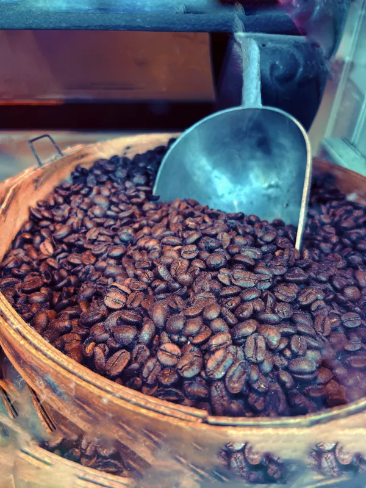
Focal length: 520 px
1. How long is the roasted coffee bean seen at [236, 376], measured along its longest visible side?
0.5 inches or so.
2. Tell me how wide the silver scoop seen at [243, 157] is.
Probably around 3.8 inches.
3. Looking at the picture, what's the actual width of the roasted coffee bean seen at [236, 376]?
Just about 0.3 inches.
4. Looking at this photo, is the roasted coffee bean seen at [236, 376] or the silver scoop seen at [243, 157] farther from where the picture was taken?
The silver scoop is further away.
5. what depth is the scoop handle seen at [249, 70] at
11.4 inches, roughly.
